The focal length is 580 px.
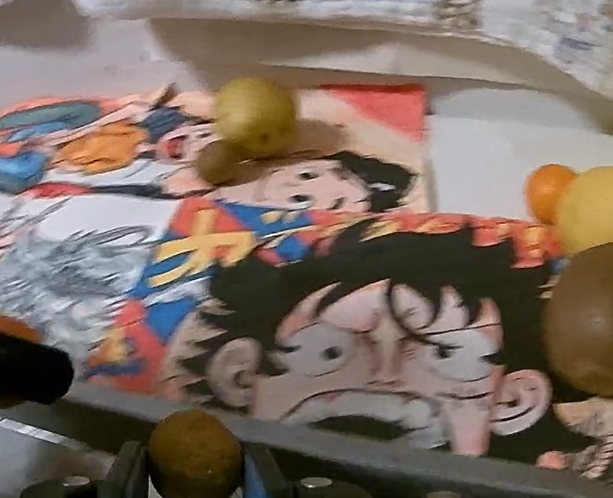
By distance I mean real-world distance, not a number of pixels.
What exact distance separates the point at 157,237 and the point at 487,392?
0.19m

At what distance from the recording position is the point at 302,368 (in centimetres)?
23.1

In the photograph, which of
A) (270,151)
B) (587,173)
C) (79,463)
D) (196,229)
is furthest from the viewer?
(270,151)

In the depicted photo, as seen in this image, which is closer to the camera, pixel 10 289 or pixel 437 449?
pixel 437 449

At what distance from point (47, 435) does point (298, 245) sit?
0.512 feet

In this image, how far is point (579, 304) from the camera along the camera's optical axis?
0.671 feet

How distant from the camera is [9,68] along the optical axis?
47.8 cm

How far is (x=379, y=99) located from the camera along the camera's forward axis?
0.43 metres

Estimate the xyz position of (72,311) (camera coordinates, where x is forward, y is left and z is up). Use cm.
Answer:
(26.3, 11.1, -2.9)

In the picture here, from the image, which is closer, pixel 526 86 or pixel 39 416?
pixel 39 416

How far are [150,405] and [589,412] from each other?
169mm

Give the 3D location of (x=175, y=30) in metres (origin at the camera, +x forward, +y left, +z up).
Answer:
(0.414, 0.092, 0.167)

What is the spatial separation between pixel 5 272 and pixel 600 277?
29.0 cm

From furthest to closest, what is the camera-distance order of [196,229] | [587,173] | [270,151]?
1. [270,151]
2. [196,229]
3. [587,173]

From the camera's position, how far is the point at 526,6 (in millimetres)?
349

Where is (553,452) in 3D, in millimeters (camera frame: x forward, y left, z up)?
(193, -93, -70)

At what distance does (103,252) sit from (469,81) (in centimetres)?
29.1

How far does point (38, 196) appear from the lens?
36.4 centimetres

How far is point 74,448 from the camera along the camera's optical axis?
19.6 centimetres

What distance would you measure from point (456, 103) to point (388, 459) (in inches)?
12.65

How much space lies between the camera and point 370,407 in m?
0.21

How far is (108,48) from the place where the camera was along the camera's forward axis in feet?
1.49

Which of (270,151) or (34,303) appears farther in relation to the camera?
(270,151)
